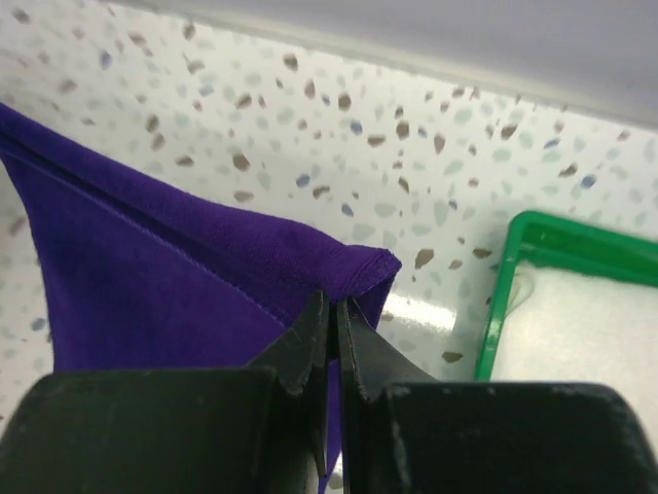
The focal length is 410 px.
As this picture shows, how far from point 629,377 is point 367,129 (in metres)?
0.346

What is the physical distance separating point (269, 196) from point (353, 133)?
0.112 m

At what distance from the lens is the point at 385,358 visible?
0.085 m

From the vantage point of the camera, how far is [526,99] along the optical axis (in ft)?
1.416

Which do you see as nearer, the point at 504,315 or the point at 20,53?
the point at 504,315

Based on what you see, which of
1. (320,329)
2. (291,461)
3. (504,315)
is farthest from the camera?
(504,315)

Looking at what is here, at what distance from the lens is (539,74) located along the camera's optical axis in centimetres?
43.1

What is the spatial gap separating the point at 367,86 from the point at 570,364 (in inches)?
13.56

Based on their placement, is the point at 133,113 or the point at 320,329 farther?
the point at 133,113

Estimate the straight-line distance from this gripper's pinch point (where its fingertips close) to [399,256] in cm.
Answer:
27.0

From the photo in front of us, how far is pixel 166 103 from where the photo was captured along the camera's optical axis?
450 millimetres

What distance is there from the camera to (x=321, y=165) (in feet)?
1.412

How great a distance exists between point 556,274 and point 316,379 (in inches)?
14.76

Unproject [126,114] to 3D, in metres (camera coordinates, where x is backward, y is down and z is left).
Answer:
(-0.450, -0.155, 0.236)

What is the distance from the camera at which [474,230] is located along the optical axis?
0.412 metres

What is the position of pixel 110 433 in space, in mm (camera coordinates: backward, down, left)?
(-31, 14, 17)

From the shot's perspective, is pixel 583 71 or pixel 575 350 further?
pixel 583 71

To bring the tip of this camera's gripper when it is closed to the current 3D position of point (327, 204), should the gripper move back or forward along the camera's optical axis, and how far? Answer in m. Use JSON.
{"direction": "forward", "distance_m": 0.274}

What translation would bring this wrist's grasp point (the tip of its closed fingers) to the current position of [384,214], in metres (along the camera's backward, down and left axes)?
(-0.270, -0.058, -0.050)

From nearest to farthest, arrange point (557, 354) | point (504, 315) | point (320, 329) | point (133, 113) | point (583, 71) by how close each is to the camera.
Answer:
point (320, 329) → point (504, 315) → point (557, 354) → point (583, 71) → point (133, 113)

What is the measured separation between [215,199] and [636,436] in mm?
433

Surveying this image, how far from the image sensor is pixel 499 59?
1.417 ft

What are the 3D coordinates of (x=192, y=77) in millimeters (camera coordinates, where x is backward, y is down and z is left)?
(-453, -198, 163)

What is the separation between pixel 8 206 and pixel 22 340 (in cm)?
14.8

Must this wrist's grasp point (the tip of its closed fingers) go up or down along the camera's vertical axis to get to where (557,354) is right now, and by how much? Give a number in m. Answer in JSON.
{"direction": "down", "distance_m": 0.075}

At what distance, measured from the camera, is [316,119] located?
1.439 feet

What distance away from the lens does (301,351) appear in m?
0.089
